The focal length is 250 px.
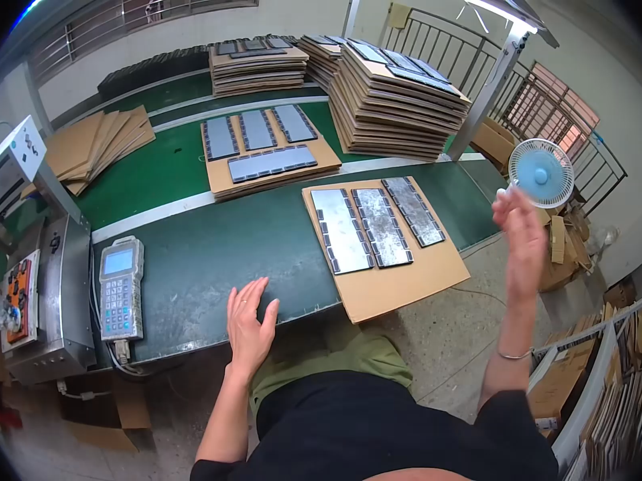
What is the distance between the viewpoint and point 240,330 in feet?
1.117

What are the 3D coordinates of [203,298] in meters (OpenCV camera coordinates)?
(-0.211, 0.101, 0.400)

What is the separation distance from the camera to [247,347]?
1.092ft

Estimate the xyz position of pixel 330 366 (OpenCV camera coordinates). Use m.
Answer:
(0.020, 0.270, 0.486)

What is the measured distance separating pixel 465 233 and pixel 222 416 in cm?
68.3

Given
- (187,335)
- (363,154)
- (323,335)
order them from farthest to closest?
(363,154) > (323,335) > (187,335)

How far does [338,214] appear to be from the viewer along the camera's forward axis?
0.519m

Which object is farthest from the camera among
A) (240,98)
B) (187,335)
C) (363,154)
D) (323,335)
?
(240,98)

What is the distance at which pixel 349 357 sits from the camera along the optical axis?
49.5 cm

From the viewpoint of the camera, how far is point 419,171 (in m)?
0.665

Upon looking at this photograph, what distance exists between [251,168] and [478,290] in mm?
1503

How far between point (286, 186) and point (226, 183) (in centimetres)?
13.5

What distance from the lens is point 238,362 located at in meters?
0.325

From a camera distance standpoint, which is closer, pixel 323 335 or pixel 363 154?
pixel 323 335

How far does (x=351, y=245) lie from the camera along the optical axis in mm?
481

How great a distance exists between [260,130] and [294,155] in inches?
5.41

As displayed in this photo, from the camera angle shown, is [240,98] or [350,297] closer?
[350,297]

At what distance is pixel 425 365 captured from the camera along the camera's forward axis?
1.062 m

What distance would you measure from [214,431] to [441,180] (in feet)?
2.692

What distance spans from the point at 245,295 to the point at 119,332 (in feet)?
0.831

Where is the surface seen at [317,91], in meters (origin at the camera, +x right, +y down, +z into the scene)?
(-0.015, -0.578, 0.836)

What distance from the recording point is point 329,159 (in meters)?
0.578
